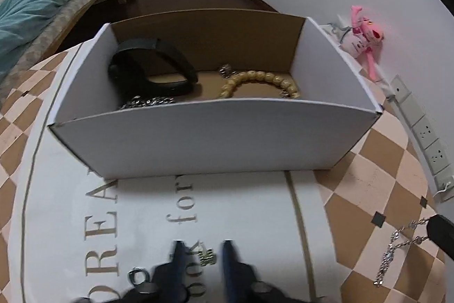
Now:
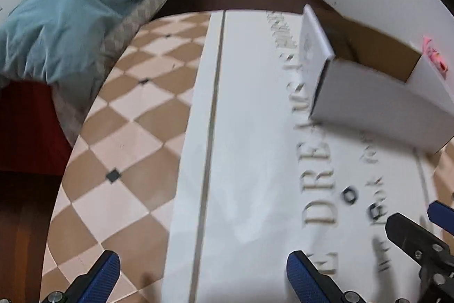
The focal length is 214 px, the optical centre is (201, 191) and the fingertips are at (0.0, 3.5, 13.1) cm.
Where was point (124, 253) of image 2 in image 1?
out of view
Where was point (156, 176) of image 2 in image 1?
out of view
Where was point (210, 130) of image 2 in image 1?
[23, 214]
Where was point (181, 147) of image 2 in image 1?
[8, 234]
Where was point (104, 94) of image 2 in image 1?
out of view
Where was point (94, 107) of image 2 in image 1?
out of view
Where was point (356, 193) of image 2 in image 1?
[147, 274]
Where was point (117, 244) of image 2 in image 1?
out of view
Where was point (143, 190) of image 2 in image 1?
out of view
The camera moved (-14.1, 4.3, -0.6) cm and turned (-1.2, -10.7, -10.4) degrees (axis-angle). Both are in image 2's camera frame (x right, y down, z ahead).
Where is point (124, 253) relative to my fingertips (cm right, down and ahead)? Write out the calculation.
Match in image 1: out of view, so can't triangulate
Estimated depth ≈ 15.0 cm
Right of the camera ≈ -5.8 cm
Down from the camera ≈ 4.7 cm
From the fingertips = (right, down, depth) - fingertips = (-5.8, 4.7, 15.0) - (0.0, 3.5, 13.1) = (-5.8, 1.2, 1.9) cm
Between the fingers? no
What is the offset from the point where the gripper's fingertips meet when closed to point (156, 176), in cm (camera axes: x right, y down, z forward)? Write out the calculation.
Match in image 1: out of view, so can't triangulate
Estimated depth ≈ 17.0 cm
Right of the camera = (x - centre x) · depth / focal length = (156 - 201) · 17.0 / 214 = -3.6 cm
Down from the camera = (y - centre y) · depth / focal length = (176 - 191) · 17.0 / 214 = -1.2 cm
From the fingertips = (right, down, depth) - fingertips = (-3.6, -1.2, 17.0) - (0.0, 3.5, 13.1) = (-3.6, -4.7, 3.9) cm
Between the fingers? no
